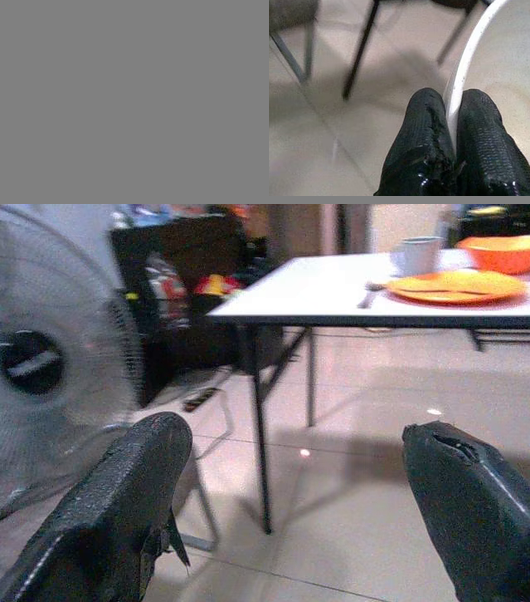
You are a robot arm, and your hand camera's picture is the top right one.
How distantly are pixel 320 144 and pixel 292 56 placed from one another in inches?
15.11

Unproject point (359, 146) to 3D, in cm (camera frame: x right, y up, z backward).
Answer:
(-13.6, -16.5, -96.4)

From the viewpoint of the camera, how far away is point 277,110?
3.192 ft

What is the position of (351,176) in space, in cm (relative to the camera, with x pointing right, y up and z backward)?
(-15.1, -25.0, -89.8)

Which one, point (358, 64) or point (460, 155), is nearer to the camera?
point (460, 155)

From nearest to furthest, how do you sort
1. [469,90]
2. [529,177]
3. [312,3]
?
1. [529,177]
2. [469,90]
3. [312,3]

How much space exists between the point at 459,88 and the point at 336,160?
89.0cm

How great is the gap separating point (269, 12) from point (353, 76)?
0.329m

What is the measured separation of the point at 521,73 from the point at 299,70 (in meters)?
1.027

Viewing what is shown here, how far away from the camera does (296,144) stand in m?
0.925

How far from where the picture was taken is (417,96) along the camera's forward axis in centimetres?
8.0

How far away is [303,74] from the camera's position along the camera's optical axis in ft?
3.485

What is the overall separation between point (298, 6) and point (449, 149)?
79.4 centimetres

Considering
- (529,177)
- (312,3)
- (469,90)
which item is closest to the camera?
(529,177)

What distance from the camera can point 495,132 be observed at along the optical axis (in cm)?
6.5

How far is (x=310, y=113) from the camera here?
0.996m

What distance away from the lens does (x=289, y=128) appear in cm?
95.0

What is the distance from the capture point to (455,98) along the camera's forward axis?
80 millimetres

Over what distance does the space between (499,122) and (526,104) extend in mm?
96

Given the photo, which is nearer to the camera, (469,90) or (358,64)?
(469,90)

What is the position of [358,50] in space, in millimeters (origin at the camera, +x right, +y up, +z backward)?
(-130, 153, -868)

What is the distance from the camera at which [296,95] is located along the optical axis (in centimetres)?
102.7
